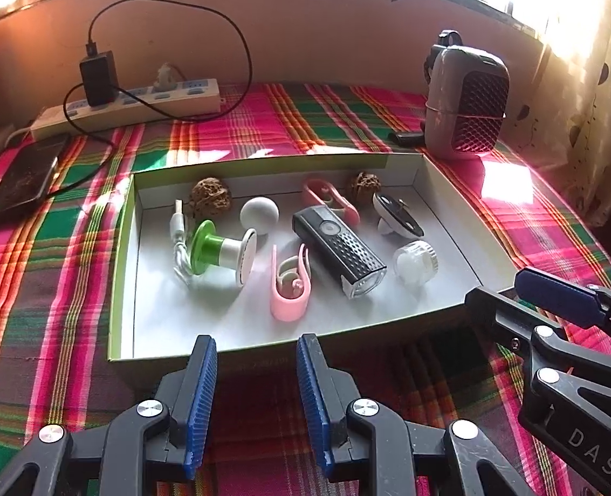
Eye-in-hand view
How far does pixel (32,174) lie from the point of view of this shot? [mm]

approximately 243 mm

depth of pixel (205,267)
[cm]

approximately 19 cm

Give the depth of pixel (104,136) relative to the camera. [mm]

approximately 329 mm

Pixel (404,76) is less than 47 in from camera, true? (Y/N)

Y

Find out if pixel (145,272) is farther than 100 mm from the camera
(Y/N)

Y

